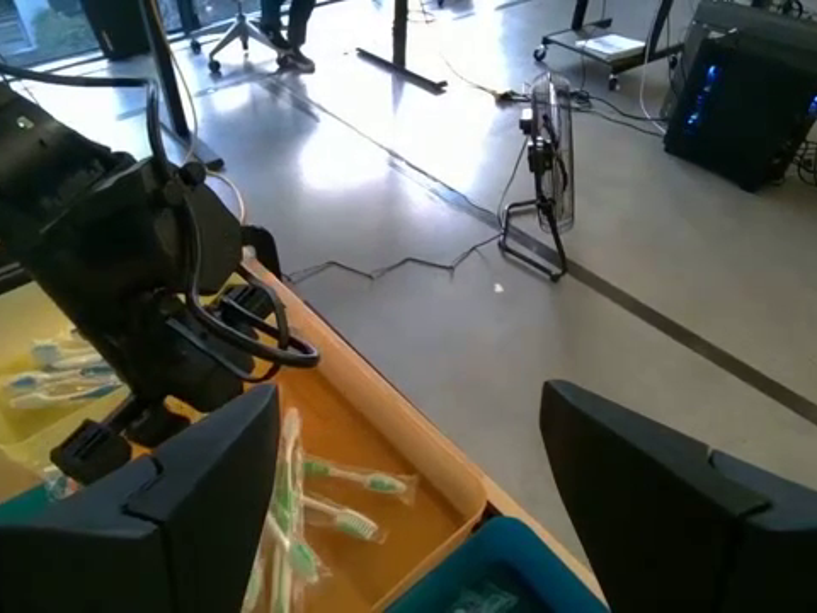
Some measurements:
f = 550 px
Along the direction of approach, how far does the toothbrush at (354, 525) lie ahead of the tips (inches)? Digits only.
9.1
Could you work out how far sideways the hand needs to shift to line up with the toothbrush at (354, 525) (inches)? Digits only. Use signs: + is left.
0.8
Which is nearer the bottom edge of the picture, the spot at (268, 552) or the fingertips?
the spot at (268, 552)
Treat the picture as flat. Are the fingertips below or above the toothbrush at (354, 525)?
above
